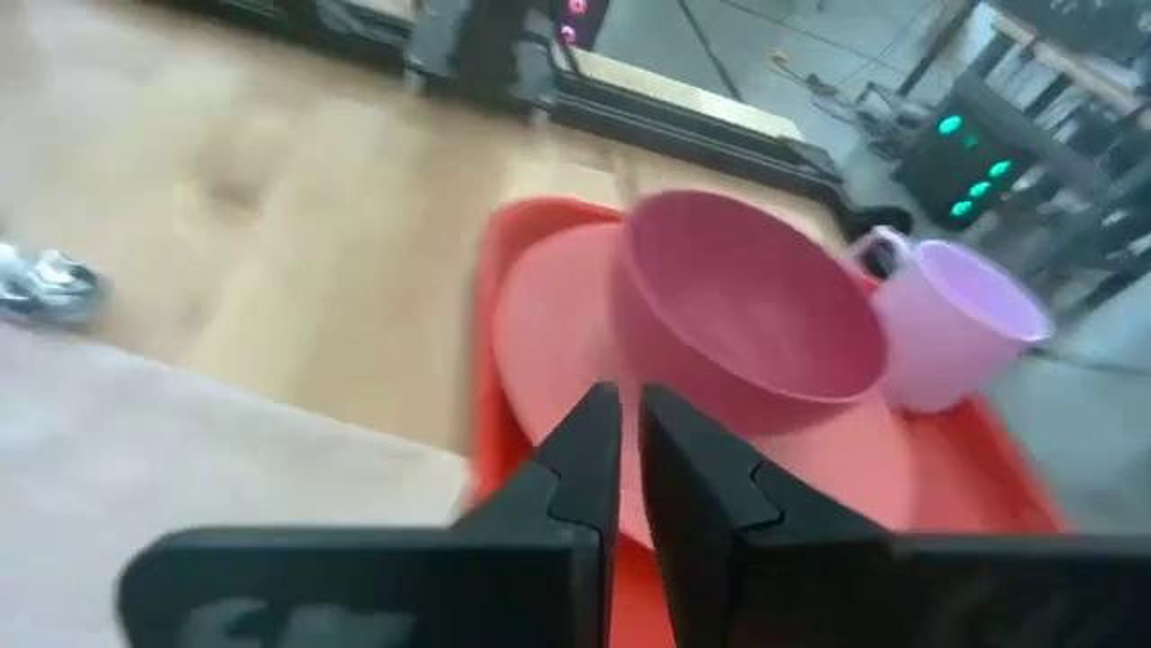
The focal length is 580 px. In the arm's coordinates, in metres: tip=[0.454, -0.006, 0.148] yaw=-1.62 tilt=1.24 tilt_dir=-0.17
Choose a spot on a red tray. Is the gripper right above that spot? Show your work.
Red tray: pixel (984, 495)
Where the gripper would land: below the picture
Gap right in the picture: about 0.314 m
Gap up in the picture: about 0.135 m
Picture right, in the arm's axes = (cos(yaw), sin(yaw)) = (cos(-1.62), sin(-1.62)) = (-0.049, -0.999)
Picture up, in the arm's axes = (-sin(yaw), cos(yaw)) = (0.999, -0.049)
Move = gap right * picture right + gap up * picture up = 0.314 * (-0.049, -0.999) + 0.135 * (0.999, -0.049) = (0.119, -0.320) m
Target = tip + move = (0.454, -0.006) + (0.119, -0.320) = (0.573, -0.326) m
Length of the move = sqrt(0.119^2 + (-0.320)^2) = 0.341 m
Lined up (within 0.02 m)? 0.341 >= 0.02, so no
